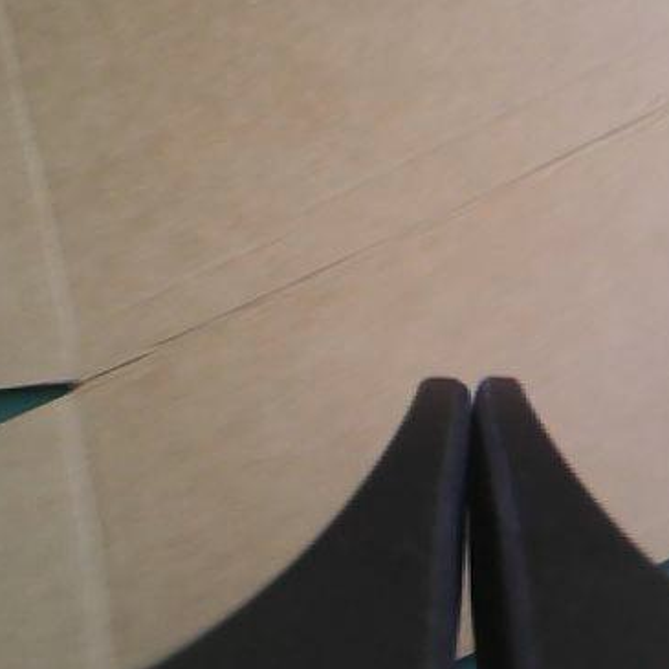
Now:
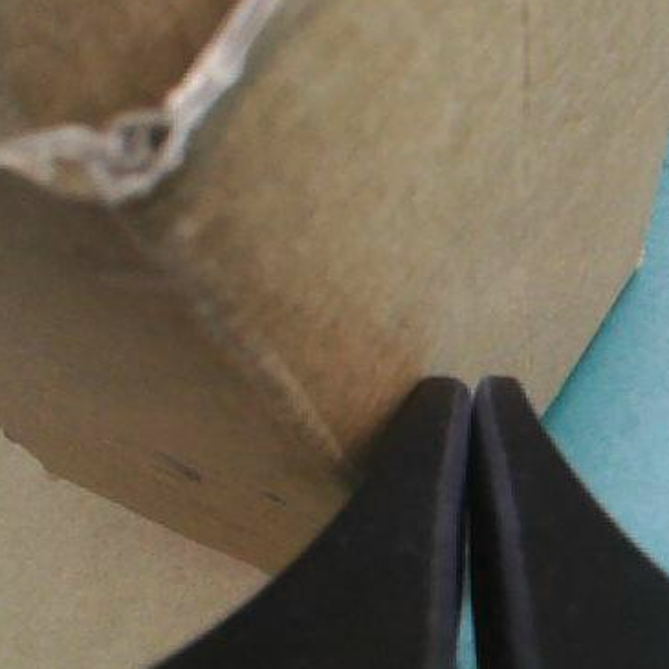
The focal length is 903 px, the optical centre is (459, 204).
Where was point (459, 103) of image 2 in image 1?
out of view
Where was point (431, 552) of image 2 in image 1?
on the gripper
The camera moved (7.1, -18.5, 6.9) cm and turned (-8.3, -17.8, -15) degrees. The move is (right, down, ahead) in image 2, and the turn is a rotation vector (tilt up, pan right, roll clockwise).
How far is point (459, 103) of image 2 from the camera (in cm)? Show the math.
Match in image 1: out of view, so can't triangulate
Estimated depth: about 10.2 cm
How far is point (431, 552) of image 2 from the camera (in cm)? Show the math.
Match in image 1: it moves with the camera, so can't triangulate
Estimated depth: about 7.8 cm
